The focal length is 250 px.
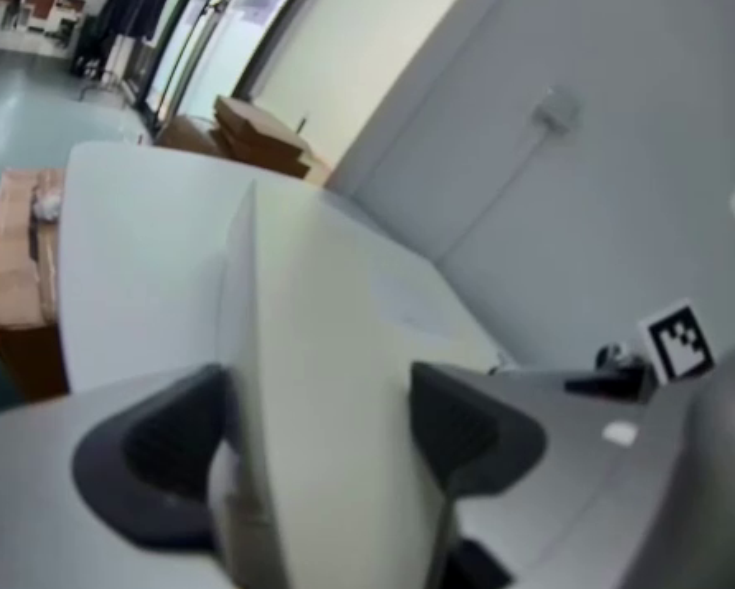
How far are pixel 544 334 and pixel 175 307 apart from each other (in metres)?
0.715

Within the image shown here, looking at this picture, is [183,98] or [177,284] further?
[183,98]

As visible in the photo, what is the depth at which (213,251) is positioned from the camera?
18.6 cm

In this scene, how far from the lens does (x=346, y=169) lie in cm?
60.3

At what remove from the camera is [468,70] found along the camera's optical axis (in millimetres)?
448

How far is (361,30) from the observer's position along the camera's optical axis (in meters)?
0.724

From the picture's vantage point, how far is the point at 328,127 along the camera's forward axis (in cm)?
92.1

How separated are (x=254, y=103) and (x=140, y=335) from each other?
1468 mm

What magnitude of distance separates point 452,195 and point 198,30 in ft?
7.117

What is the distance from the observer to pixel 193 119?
18.07 inches

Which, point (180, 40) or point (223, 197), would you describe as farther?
point (180, 40)

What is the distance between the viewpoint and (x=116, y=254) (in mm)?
114

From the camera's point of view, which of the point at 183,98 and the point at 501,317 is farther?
the point at 183,98

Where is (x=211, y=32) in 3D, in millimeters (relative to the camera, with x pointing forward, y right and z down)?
(878, -992, -1756)

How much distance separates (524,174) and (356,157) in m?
0.413

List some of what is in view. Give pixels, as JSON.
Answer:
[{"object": "folder", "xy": [318, 352]}]

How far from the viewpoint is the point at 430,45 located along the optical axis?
430 mm

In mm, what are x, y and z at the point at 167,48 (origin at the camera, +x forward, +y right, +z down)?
(1061, -1715, -2142)
